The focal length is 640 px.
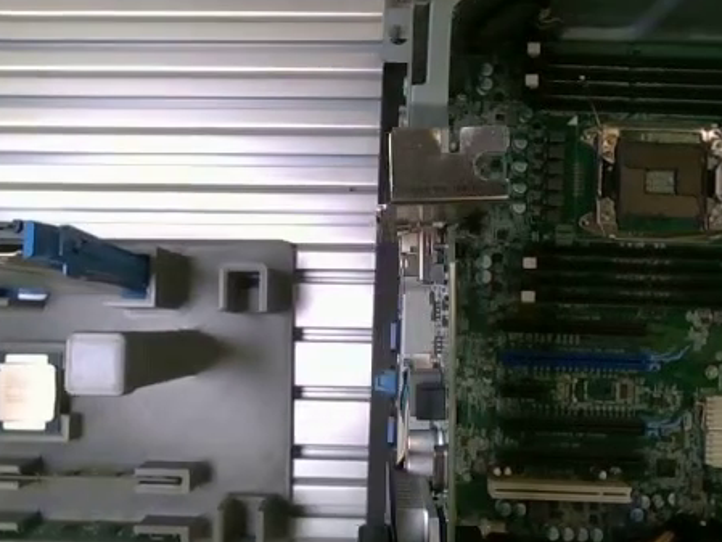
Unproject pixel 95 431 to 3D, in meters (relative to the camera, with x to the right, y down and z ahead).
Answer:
(-0.178, 0.108, 0.421)

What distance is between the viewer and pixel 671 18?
38.7 centimetres

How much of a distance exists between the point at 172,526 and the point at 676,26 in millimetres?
444

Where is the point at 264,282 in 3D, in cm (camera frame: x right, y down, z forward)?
(-5.9, 0.7, 38.9)

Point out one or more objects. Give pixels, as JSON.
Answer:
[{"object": "gpu", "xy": [420, 344]}]

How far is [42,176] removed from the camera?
17.69 inches

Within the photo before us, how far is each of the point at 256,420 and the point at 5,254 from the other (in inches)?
7.66

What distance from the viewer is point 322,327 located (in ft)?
1.41

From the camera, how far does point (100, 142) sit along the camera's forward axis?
0.45 metres

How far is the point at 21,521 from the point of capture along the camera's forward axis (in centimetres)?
39.9

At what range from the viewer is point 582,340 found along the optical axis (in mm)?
398

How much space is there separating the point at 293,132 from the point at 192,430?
0.701 ft

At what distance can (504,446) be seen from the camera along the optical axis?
39.4 centimetres

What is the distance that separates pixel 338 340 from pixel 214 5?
251 mm

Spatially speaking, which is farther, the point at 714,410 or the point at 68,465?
the point at 68,465

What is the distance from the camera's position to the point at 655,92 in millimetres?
407

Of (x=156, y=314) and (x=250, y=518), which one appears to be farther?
(x=156, y=314)

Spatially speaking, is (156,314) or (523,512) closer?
(523,512)
